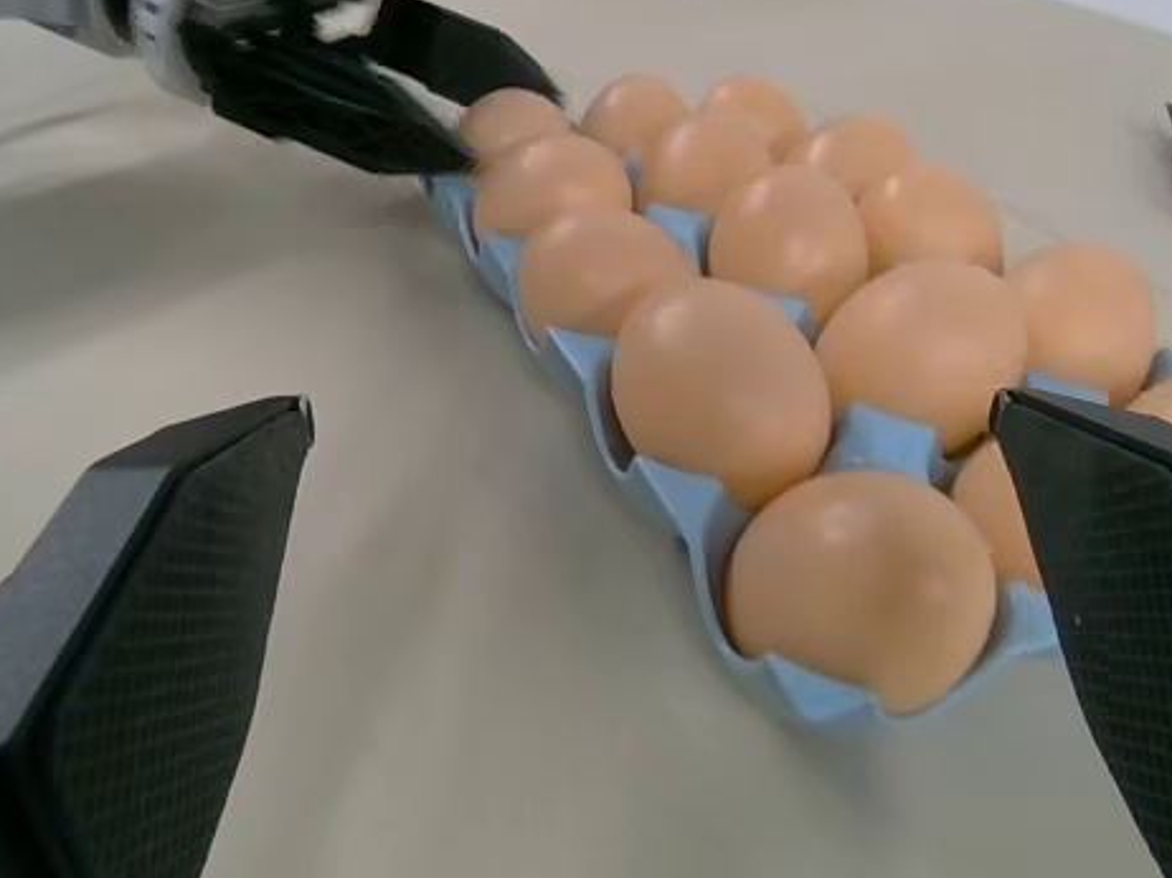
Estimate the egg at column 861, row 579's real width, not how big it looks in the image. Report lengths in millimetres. 43 mm
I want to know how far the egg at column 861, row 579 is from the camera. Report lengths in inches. 6.4 in
